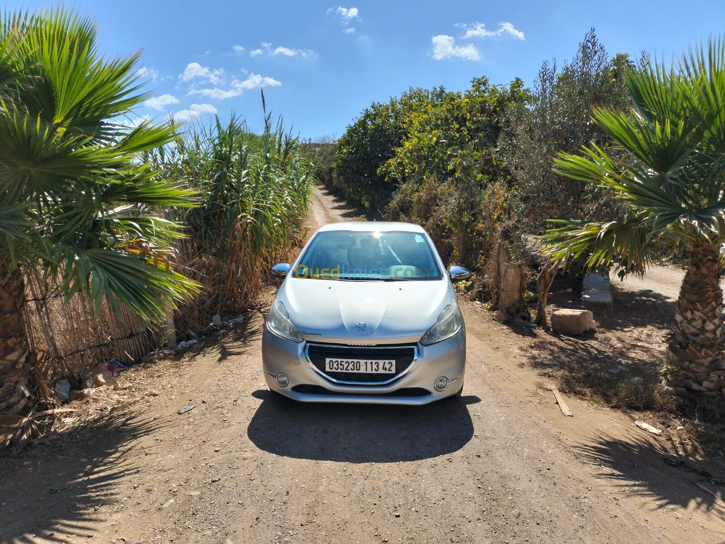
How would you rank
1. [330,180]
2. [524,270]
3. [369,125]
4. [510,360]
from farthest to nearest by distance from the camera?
[330,180]
[369,125]
[524,270]
[510,360]

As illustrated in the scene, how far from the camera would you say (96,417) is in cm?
460

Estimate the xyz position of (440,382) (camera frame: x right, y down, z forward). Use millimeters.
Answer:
(633, 902, 4070)

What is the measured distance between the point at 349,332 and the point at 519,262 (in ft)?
15.9

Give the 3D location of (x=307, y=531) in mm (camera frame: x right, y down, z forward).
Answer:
(-320, 1517, 2928)

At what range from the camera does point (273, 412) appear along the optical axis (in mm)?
4430

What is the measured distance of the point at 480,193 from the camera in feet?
36.0

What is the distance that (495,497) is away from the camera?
3.29 metres

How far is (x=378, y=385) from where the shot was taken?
3.99m

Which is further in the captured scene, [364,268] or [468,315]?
[468,315]

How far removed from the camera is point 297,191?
11141 mm

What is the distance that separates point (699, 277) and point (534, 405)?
1925 mm

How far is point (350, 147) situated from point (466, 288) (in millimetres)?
19952

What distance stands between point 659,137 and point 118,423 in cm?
533

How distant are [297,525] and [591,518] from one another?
5.93 ft

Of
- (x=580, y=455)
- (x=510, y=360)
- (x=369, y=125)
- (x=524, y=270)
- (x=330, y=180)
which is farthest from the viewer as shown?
(x=330, y=180)

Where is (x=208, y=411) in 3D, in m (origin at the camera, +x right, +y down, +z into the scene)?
(-1.42, 1.29, 4.60)

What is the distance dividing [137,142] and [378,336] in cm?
258

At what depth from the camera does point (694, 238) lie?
4449 millimetres

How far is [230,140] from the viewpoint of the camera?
7.86 m

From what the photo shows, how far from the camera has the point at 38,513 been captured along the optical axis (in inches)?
121

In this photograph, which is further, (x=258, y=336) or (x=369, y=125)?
(x=369, y=125)

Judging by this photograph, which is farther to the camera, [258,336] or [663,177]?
[258,336]
